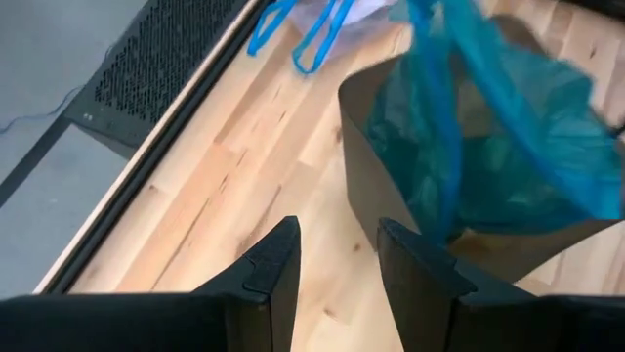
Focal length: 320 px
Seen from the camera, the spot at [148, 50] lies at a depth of 78.1 cm.
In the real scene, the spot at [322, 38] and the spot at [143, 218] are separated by 39.4 cm, point to point.
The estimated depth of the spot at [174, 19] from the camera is 80.9 cm.
